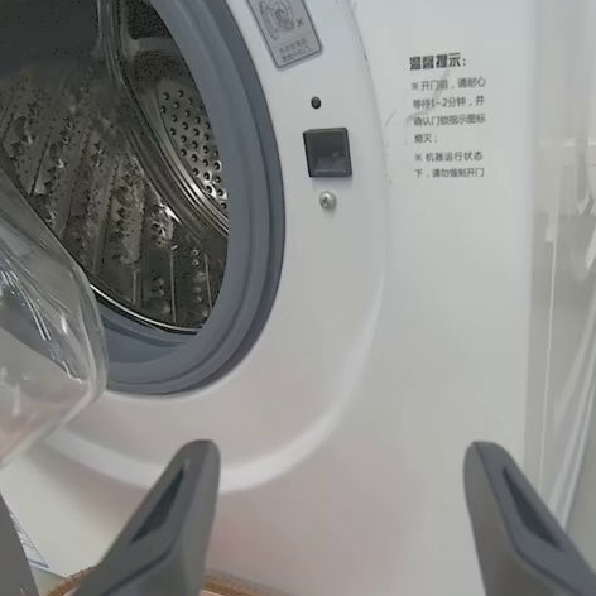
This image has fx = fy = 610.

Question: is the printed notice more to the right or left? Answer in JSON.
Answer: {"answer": "right"}

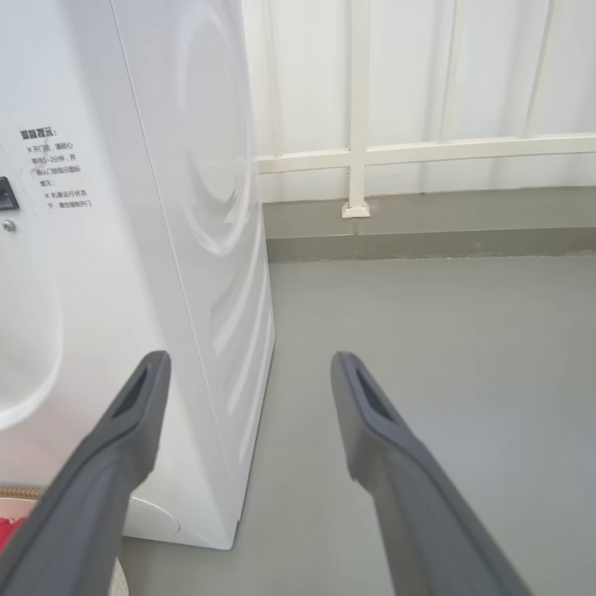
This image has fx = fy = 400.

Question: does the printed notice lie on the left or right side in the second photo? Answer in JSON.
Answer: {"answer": "left"}

